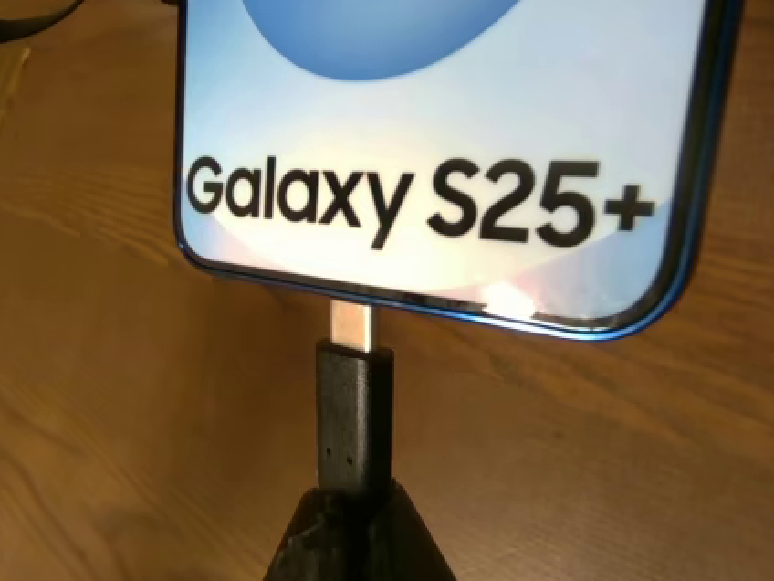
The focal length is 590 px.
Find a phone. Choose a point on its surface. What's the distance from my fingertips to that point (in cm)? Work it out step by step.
Where the fingertips would meet: pixel (336, 536), depth ≈ 9.5 cm
Phone: pixel (446, 145), depth ≈ 7.2 cm
Forward = object depth - fingertip depth = 7.2 - 9.5 = -2.3 cm
Right of the fingertips ≈ 1.4 cm
Down from the fingertips ≈ -5.6 cm
Total distance = sqrt(forward^2 + right^2 + down^2) = sqrt((-2.3)^2 + 1.4^2 + (-5.6)^2) = 6.2 cm
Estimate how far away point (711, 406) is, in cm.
26.6
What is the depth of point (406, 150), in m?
0.07
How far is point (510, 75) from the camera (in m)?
0.07
